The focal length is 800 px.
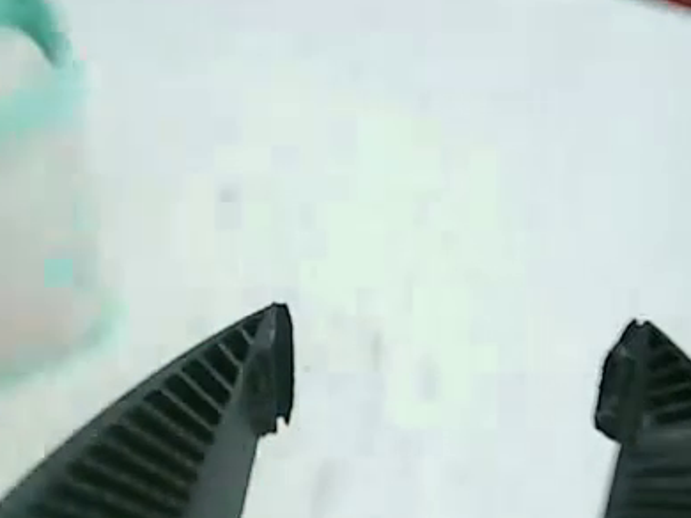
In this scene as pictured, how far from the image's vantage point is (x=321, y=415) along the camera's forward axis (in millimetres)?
324

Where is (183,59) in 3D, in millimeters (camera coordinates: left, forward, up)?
(75, 367, 93)

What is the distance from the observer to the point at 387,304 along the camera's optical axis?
0.346 meters

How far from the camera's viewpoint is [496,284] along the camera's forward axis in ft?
1.185

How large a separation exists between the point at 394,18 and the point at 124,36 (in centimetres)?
13.5

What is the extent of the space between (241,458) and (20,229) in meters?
0.243

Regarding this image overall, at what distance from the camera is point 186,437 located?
0.328ft

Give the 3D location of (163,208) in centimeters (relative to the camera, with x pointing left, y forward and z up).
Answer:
(7.7, 33.9, 2.1)

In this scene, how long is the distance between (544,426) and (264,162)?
0.166 meters

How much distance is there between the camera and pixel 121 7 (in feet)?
1.208

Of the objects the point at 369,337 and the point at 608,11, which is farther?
the point at 608,11

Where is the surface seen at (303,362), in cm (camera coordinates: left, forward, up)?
(1.7, 32.9, -4.2)

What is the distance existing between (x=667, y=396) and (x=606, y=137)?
32.1cm

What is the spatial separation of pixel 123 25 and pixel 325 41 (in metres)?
0.096

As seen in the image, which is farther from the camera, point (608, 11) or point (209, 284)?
point (608, 11)

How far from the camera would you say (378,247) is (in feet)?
1.164

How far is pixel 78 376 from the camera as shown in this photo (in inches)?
12.12

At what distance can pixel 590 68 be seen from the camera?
42.0 cm

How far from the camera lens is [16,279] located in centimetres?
31.5
